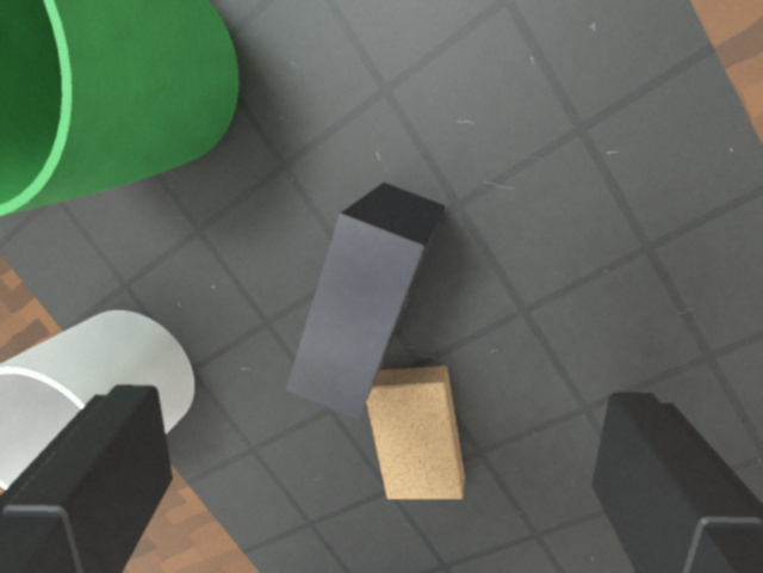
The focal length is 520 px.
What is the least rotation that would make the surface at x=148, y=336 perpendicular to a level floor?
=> 1 deg
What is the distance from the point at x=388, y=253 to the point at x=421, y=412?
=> 9.0 cm
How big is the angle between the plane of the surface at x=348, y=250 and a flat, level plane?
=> 0 deg
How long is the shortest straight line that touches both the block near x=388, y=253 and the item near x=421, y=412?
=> 1.3 cm
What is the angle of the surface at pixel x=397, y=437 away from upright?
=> 90 deg
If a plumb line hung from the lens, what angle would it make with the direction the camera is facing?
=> 23 deg
